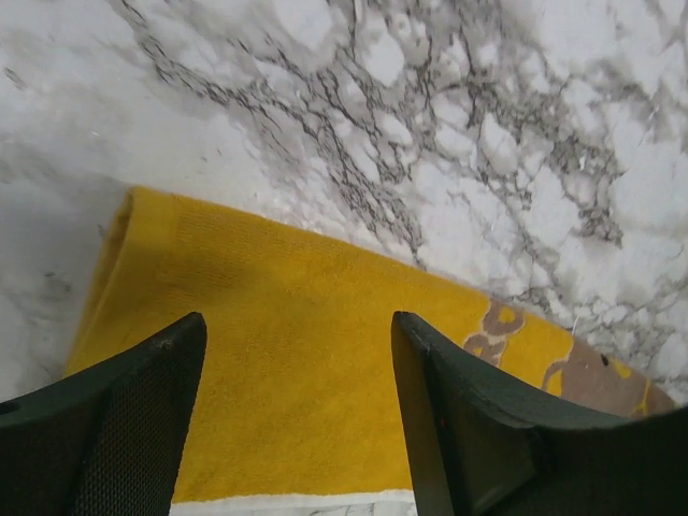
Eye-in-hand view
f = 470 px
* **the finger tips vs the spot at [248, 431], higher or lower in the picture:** higher
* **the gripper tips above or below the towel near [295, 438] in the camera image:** above
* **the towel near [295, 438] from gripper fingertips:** 9.4 centimeters
